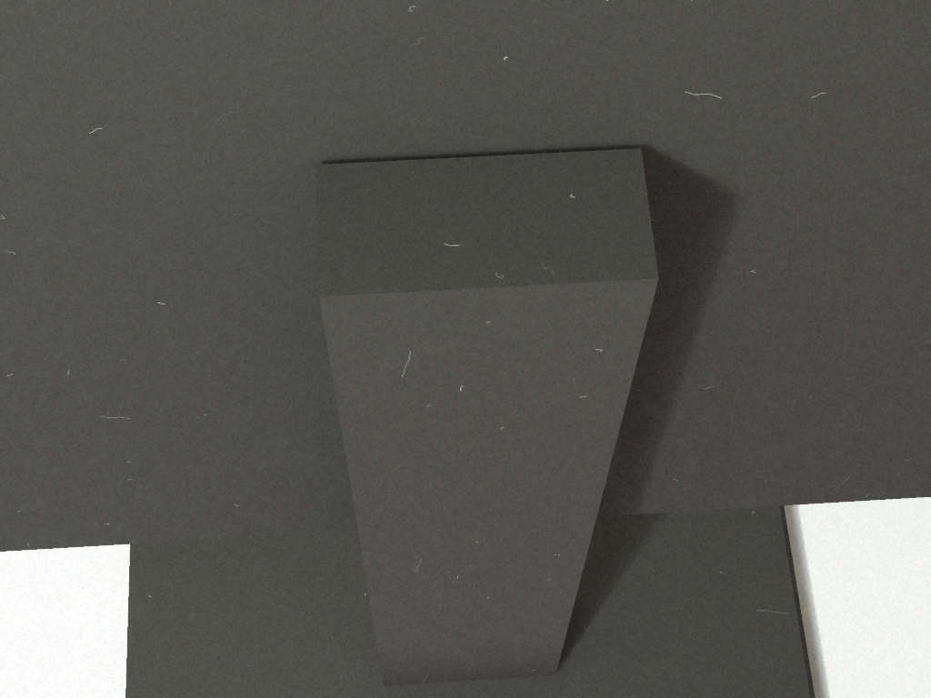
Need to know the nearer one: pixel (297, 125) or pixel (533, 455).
Pixel (297, 125) is in front.

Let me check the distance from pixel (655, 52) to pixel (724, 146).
My estimate is 3.2 cm.

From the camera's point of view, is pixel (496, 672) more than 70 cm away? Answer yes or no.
no

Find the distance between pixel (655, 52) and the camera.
Roughly 23.9 cm.

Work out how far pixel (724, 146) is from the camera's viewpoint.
I'd estimate 26.4 cm.

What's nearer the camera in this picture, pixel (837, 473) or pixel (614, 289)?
Looks like pixel (614, 289).

